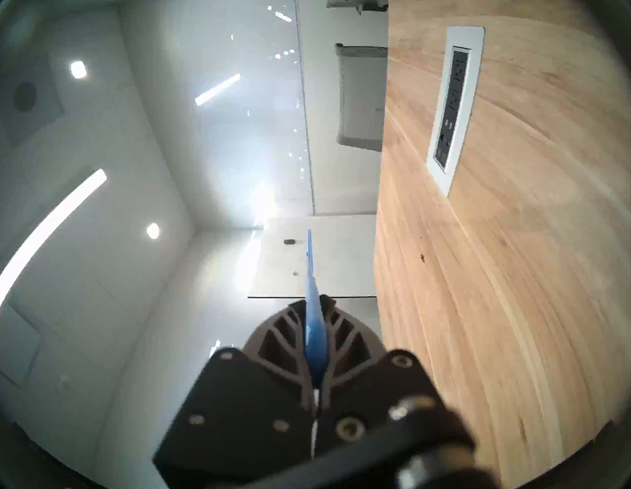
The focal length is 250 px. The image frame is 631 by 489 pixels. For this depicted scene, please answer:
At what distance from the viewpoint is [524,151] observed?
0.203 m

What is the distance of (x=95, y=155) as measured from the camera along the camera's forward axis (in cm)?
188.6

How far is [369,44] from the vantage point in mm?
1991

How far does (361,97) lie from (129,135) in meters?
2.598

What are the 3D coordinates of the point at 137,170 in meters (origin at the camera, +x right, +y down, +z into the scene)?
(-1.974, -0.815, 2.450)

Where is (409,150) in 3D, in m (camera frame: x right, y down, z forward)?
(0.234, -0.233, 0.584)

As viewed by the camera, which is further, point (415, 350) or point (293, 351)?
point (415, 350)

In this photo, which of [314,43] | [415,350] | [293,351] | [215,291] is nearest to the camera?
[293,351]

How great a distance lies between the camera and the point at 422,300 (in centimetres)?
51.8

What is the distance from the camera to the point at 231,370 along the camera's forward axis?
7.0 centimetres

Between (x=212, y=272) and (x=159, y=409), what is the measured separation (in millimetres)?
1609

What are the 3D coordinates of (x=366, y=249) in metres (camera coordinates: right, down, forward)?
(0.585, 0.048, 2.771)

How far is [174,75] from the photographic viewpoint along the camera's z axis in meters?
2.224

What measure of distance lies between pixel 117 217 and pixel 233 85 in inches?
70.57

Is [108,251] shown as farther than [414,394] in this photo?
Yes

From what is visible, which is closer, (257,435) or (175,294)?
(257,435)

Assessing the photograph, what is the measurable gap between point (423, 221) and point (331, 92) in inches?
91.97

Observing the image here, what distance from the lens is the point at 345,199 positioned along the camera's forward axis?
3.204 metres

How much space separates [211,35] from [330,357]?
2.942 meters

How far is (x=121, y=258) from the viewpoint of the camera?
2264 mm

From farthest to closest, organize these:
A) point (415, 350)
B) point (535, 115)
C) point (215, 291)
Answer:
point (215, 291), point (415, 350), point (535, 115)

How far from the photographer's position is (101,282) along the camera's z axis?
6.561 ft

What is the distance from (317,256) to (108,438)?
9.132 ft
